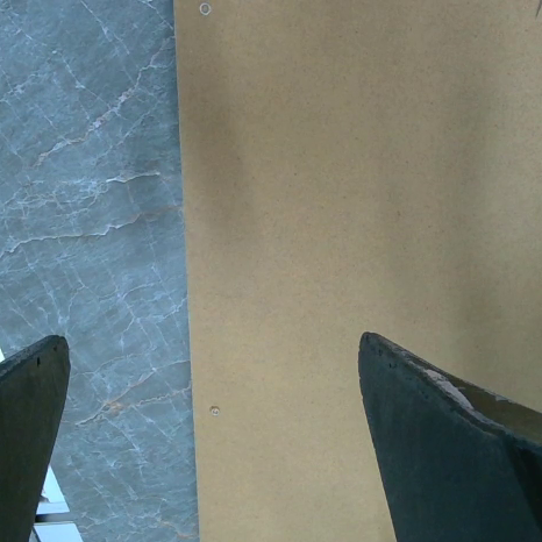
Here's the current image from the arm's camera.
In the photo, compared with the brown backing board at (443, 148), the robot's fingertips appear lower.
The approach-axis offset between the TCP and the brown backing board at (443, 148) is 3.6 in.
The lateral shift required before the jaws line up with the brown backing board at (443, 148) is 3.7 in to the right.
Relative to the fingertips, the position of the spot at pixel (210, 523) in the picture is lower.
